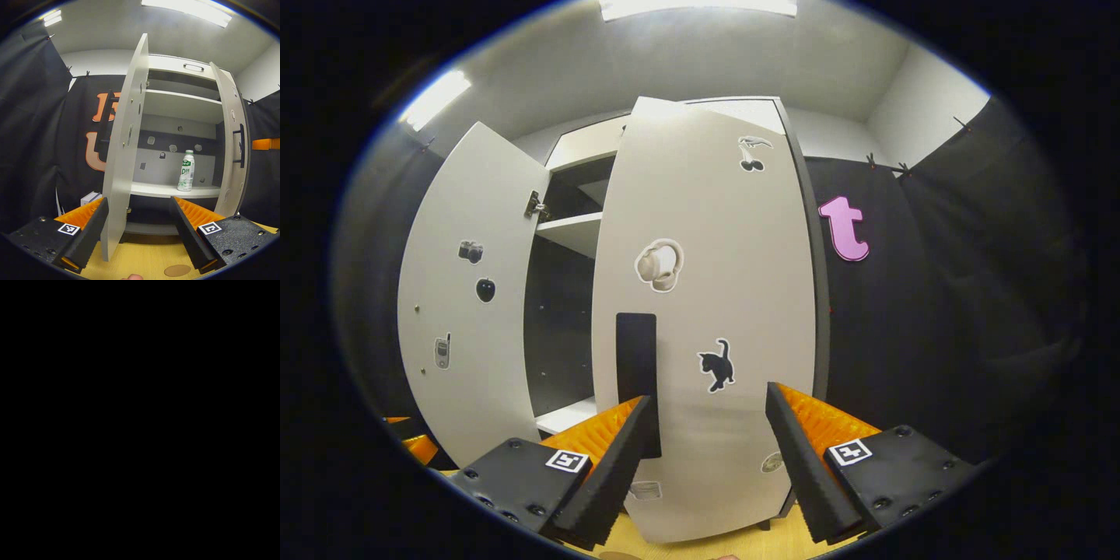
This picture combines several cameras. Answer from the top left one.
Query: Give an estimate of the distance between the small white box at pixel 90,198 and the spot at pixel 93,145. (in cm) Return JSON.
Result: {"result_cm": 54.8}
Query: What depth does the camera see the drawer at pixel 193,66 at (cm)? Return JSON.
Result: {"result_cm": 50.3}
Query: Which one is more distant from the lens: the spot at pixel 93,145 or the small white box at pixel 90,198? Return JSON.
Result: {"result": "spot at pixel 93,145"}
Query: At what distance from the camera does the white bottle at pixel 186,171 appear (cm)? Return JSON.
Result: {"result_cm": 48.9}
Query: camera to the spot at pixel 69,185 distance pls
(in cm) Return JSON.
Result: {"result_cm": 82.5}
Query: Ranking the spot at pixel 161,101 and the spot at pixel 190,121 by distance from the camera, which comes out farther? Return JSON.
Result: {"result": "spot at pixel 190,121"}
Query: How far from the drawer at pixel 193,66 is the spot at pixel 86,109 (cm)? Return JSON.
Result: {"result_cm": 87.9}
